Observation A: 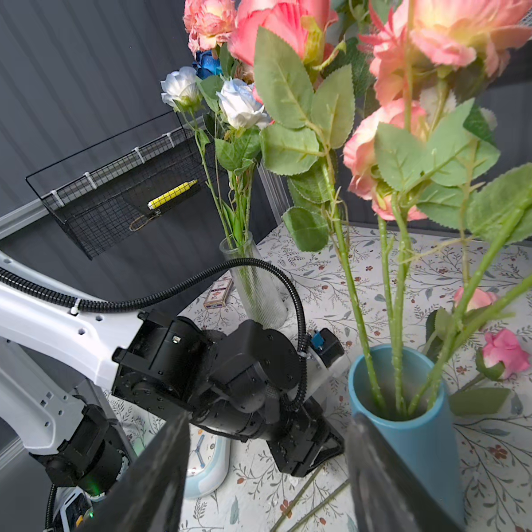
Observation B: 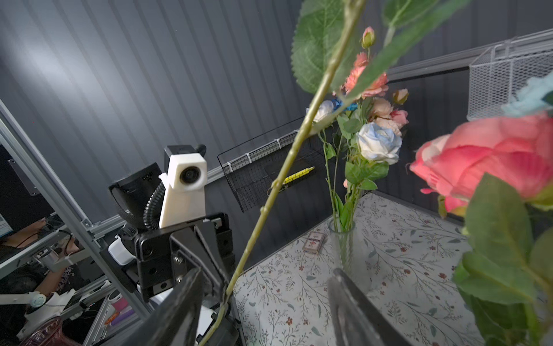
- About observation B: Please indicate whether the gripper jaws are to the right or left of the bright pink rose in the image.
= left
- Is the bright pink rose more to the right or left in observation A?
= right
